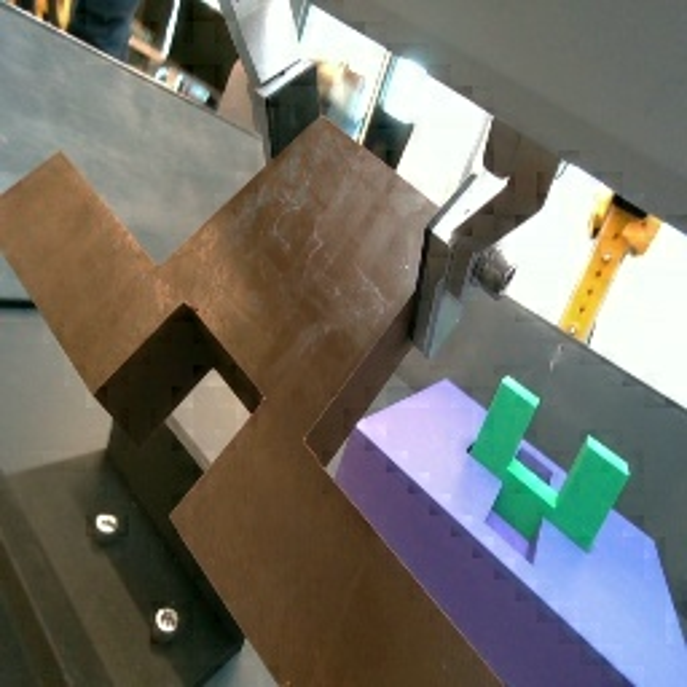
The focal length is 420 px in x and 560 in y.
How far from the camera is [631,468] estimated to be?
0.475 m

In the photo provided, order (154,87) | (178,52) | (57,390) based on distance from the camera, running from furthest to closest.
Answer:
(178,52)
(154,87)
(57,390)

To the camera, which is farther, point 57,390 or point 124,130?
point 124,130

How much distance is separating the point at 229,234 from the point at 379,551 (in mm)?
82

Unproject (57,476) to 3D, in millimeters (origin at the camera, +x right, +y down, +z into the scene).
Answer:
(-146, 52, 218)

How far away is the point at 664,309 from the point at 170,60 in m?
3.399

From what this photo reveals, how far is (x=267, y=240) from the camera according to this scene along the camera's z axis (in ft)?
0.422

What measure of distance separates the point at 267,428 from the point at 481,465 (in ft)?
0.946

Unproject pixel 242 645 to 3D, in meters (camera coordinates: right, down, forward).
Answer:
(-0.045, 0.110, 0.201)

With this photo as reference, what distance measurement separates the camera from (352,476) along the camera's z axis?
0.303m

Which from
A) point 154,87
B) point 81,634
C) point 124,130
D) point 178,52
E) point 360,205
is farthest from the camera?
point 178,52

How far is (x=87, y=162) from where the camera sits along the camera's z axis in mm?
389

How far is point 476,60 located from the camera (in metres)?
0.069

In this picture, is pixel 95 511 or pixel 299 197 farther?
pixel 95 511

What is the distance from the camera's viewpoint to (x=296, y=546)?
9.2 centimetres

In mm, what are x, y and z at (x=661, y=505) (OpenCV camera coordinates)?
(361, 136, 460)

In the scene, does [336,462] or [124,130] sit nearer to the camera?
[336,462]

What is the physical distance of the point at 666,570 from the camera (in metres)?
0.452

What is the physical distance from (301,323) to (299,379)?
0.043ft

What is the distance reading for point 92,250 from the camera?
12.5 cm

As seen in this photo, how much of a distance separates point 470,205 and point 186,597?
0.185 m

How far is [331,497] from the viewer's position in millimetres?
96

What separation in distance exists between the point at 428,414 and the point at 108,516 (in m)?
0.264
